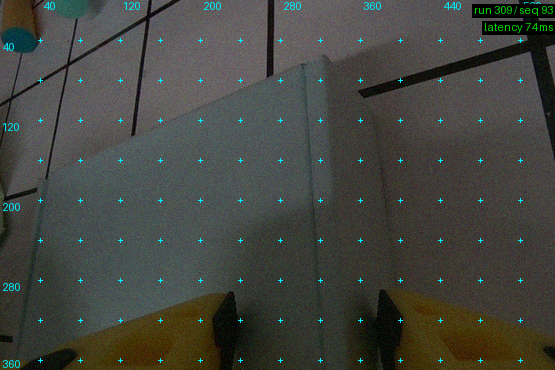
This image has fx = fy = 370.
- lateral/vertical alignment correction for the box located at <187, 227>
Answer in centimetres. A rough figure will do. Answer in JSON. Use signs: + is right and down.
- {"right_cm": -4, "down_cm": -1}
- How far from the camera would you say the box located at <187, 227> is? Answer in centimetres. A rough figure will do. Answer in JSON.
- {"estimate_cm": 11}
